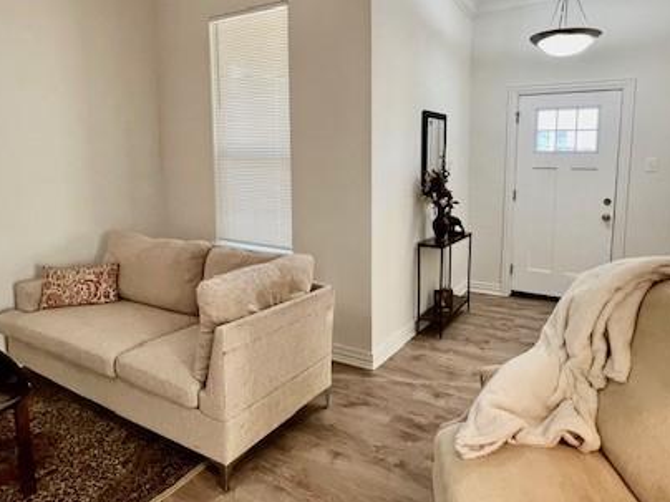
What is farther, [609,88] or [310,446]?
[609,88]

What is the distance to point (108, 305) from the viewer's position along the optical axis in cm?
301

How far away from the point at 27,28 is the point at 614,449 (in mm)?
3861

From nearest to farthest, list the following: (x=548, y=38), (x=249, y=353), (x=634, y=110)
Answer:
(x=249, y=353)
(x=548, y=38)
(x=634, y=110)

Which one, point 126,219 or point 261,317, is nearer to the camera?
point 261,317

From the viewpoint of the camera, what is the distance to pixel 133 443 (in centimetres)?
239

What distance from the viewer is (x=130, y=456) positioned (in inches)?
90.2

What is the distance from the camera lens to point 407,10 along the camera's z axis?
2938 mm

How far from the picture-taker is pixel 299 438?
2360mm

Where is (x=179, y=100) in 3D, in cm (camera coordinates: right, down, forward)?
(-123, -124, 368)

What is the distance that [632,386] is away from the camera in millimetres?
1322

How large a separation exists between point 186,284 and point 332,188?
3.51ft

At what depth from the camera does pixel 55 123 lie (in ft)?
10.6

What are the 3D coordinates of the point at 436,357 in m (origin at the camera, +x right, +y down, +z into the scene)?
(0.74, 0.73, 3.15)

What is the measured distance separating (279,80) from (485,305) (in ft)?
8.85

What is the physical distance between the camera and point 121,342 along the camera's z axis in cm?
241

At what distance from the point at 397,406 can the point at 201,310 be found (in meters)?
1.26

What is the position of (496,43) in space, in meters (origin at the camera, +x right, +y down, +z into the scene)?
(1.55, -1.98, 3.94)

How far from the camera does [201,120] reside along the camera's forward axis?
360cm

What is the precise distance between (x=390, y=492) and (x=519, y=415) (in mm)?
760

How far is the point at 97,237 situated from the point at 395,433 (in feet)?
8.58

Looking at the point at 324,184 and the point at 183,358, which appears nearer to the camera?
the point at 183,358

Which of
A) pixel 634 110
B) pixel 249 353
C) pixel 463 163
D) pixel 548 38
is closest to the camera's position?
pixel 249 353
